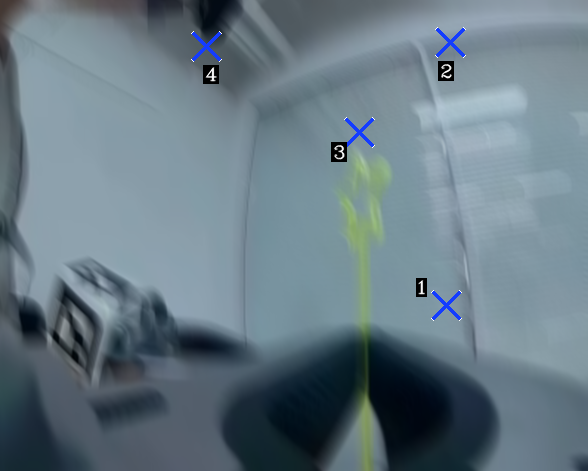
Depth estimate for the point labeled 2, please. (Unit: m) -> 0.678 m.
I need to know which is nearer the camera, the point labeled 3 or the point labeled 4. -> The point labeled 3.
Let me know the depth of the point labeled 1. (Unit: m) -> 0.645 m.
